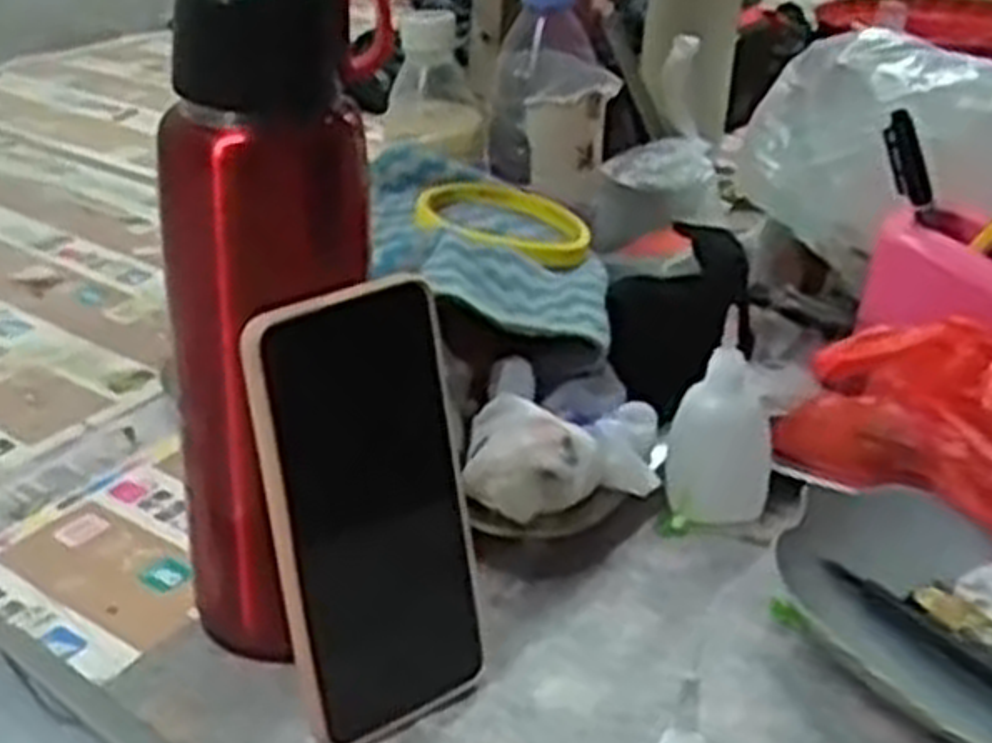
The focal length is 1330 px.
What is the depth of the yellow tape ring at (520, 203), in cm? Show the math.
Endpoints: (420, 194), (590, 252)
Physical size ≈ 9.8 cm
Apparent size = √((590 − 420)² + (252 − 194)²) = 180 px
Distance from the camera = focal length × physical size / apparent size = 1330 × 9.8 / 180 = 72.4 cm
